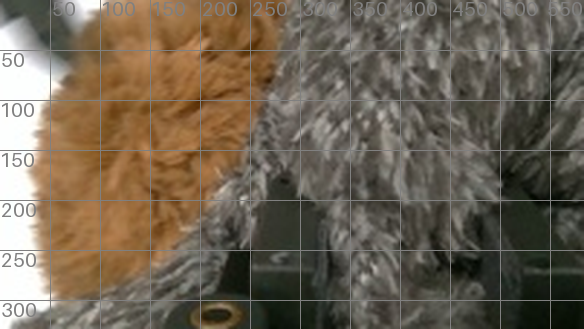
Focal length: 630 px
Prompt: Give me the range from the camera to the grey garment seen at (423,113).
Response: The depth is 9.1cm.

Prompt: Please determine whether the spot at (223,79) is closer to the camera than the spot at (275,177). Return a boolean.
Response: False

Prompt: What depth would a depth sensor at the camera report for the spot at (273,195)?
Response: Somewhere near 9.2cm.

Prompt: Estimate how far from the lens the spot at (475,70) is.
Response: About 9.2cm from the camera.

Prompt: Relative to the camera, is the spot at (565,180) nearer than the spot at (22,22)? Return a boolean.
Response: True

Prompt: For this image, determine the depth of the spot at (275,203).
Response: The depth is 9.0cm.

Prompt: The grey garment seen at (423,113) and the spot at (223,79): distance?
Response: Estimated: 6.8cm.

